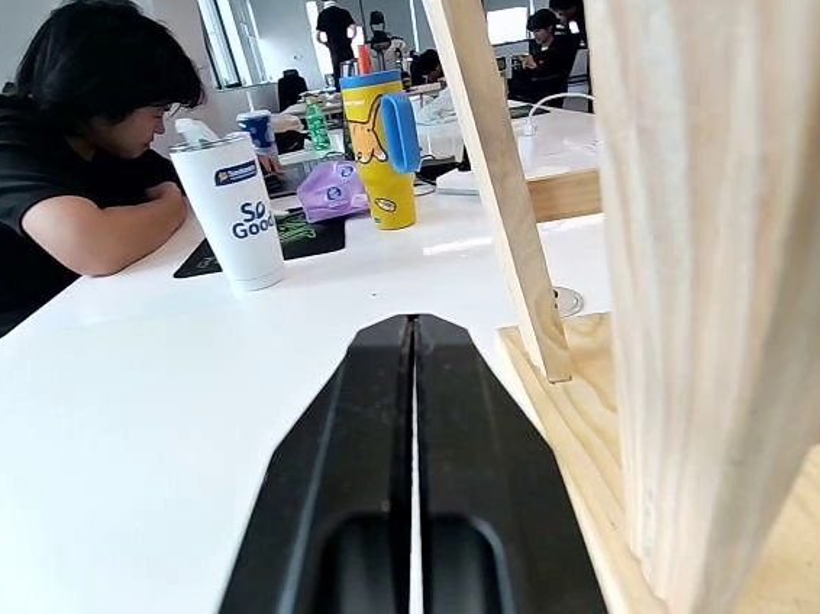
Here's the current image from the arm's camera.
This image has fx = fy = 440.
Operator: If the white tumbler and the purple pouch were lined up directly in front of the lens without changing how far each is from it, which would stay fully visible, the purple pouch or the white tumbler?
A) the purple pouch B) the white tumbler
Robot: B
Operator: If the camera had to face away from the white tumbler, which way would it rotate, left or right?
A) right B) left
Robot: A
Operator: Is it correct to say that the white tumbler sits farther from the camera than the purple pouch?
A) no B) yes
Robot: A
